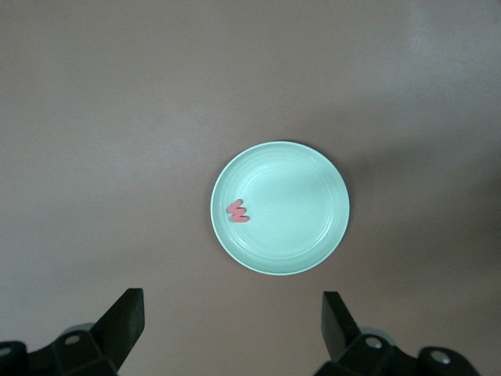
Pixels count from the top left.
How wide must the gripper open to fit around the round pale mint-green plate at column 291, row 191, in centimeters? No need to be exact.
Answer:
20 centimeters.
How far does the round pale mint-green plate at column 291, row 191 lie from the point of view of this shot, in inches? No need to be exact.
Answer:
18 inches.
